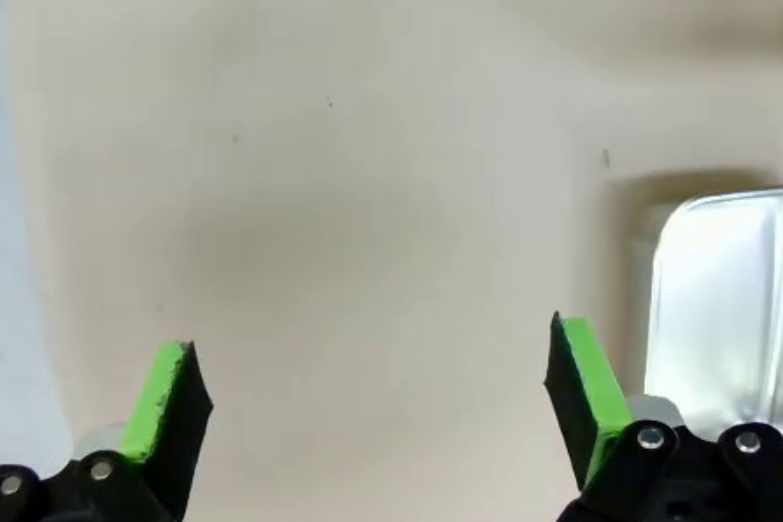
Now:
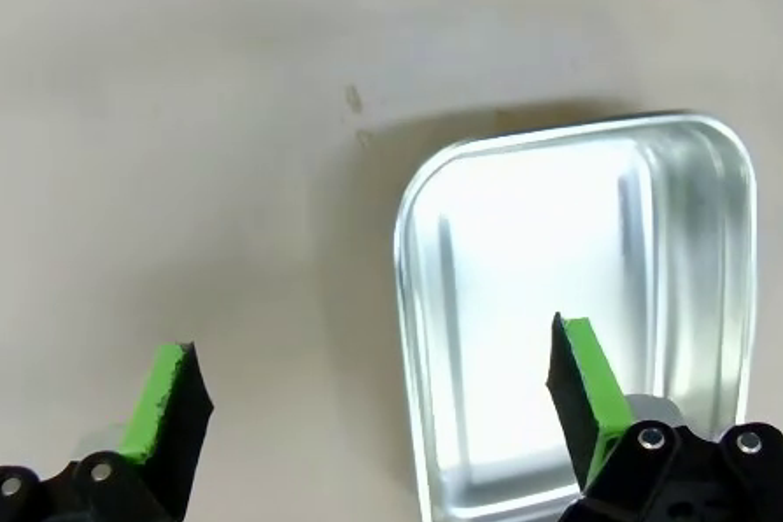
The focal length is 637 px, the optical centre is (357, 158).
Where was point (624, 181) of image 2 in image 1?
[766, 236]
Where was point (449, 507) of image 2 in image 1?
hidden
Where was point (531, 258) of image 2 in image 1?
[701, 284]
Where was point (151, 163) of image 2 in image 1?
[458, 187]
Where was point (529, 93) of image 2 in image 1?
[716, 168]
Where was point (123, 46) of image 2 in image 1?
[448, 96]
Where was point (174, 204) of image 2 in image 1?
[471, 218]
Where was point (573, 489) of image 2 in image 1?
hidden
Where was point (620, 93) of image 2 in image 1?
[771, 174]
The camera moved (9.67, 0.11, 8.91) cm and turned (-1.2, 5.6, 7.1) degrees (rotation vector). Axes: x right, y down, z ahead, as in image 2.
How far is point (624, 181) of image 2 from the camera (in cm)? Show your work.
Match in image 1: (766, 236)
Lens distortion: too large to triangulate
Depth by eye ≈ 24.1 cm
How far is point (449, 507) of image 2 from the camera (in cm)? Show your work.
Match in image 1: hidden, so can't triangulate
Depth by eye ≈ 25.0 cm
